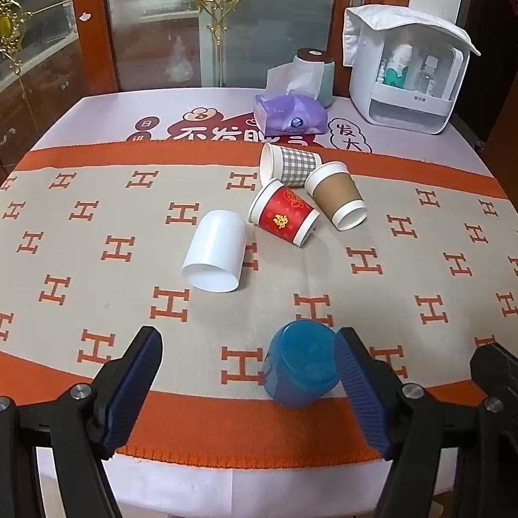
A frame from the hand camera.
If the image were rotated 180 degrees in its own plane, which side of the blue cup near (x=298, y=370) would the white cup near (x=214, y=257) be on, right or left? right
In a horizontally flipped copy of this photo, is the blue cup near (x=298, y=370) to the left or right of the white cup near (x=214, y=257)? left
